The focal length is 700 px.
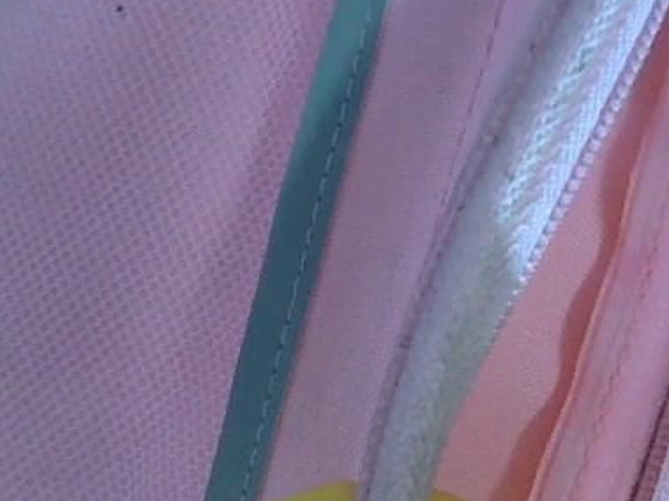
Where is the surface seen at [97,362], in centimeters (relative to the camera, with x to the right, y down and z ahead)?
(-4.1, 1.9, 12.2)

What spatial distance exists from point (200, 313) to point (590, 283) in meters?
0.07

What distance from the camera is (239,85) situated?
0.12 meters

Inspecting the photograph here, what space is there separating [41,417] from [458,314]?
3.48 inches

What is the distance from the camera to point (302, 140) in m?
0.12

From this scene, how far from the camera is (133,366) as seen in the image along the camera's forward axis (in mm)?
122

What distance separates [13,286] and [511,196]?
98mm

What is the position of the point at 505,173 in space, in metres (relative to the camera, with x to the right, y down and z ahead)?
(0.015, -0.007, 0.061)

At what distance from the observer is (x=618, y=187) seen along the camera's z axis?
0.14 m

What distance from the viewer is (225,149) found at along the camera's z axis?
0.406 ft

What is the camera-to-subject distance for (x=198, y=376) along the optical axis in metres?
0.12

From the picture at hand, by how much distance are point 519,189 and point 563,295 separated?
0.264 ft

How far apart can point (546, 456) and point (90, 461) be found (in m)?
0.08

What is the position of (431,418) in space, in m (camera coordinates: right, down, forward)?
(0.009, 0.016, 0.064)

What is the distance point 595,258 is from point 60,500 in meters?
0.11

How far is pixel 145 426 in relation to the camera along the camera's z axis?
121mm

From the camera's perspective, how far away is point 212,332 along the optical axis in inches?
4.81

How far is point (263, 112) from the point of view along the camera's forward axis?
4.84 inches
